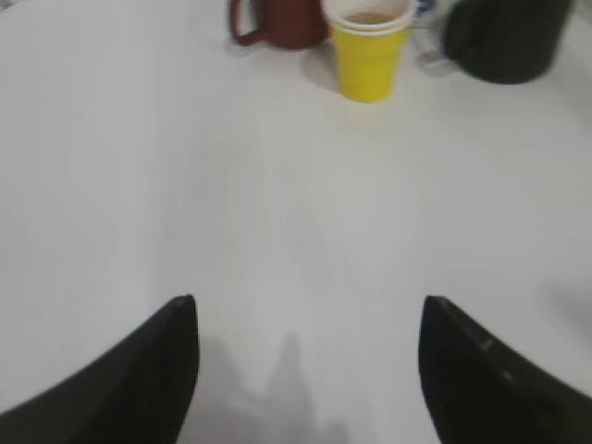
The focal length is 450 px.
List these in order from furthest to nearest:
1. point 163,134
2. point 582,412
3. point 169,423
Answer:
1. point 163,134
2. point 169,423
3. point 582,412

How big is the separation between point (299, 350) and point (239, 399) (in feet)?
0.145

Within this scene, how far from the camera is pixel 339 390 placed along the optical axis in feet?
0.862

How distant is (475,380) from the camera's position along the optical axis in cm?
8.7

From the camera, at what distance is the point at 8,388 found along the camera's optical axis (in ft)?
0.908

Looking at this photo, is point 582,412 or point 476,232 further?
point 476,232

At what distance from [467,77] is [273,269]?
259 millimetres

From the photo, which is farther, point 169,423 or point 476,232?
point 476,232

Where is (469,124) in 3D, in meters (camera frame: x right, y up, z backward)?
(0.145, 0.069, -0.382)

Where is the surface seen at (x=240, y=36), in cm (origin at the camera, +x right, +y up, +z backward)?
(-5.3, 16.3, -43.7)

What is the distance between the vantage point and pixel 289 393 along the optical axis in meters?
0.264

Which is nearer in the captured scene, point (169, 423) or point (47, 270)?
point (169, 423)

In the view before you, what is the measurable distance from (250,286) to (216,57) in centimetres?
26.0

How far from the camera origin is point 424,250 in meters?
0.313

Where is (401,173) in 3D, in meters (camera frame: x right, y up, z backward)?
(0.083, 0.026, -0.355)

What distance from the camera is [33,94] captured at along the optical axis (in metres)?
0.445

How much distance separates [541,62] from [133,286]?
377 millimetres

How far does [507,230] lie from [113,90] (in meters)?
0.368

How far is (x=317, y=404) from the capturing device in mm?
259

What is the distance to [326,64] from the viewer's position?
44.2 centimetres

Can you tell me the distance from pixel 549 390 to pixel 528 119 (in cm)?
35.6

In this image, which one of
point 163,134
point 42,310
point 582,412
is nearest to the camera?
point 582,412

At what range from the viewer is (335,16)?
1.149ft
